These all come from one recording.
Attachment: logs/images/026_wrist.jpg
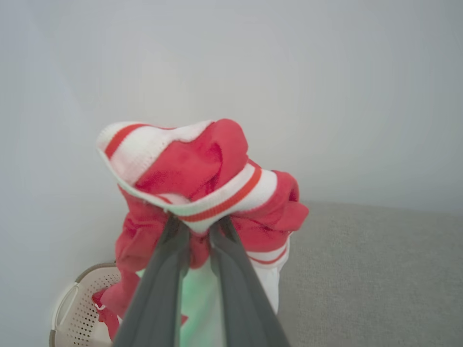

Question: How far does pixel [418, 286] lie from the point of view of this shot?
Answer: Approximately 13.5 inches.

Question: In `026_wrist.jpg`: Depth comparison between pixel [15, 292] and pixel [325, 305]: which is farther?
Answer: Pixel [15, 292].

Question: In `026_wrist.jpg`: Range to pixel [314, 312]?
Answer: Approximately 12.8 inches.

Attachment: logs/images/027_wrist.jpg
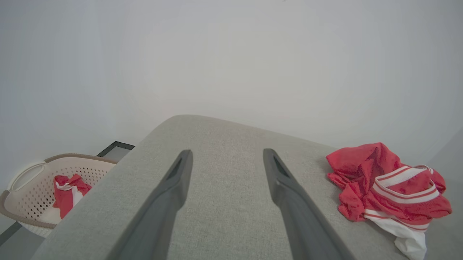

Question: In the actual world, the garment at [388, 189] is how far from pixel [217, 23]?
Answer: Approximately 21.6 inches.

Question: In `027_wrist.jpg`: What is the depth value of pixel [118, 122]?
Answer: Approximately 30.8 inches.

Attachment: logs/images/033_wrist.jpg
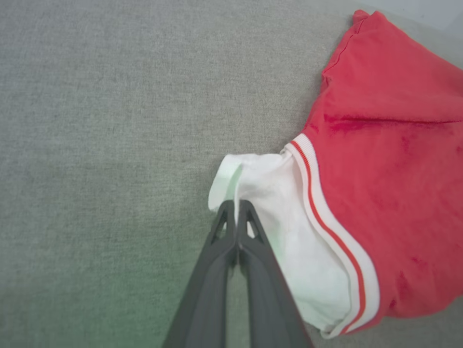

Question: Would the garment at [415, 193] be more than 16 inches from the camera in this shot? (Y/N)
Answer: N.

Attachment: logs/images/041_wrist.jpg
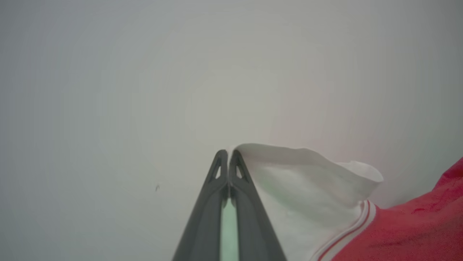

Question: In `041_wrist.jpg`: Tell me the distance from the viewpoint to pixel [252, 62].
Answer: Approximately 11.4 inches.

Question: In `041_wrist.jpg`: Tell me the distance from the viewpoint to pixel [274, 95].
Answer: Approximately 11.4 inches.

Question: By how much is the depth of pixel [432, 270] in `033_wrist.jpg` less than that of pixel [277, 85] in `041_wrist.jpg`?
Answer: 5.3 inches.

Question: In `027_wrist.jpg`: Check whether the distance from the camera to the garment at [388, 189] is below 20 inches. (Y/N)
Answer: Y.

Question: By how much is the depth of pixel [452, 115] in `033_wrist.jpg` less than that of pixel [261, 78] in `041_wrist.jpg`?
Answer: 3.4 inches.

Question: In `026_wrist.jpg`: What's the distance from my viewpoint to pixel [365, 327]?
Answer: Approximately 12.2 inches.

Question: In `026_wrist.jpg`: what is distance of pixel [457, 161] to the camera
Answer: Approximately 17.5 inches.

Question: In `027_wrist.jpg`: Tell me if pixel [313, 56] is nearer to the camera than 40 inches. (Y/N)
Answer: Y.

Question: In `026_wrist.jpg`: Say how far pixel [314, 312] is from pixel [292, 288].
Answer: Approximately 1.5 inches.

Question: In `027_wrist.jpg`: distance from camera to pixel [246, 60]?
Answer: Approximately 21.6 inches.

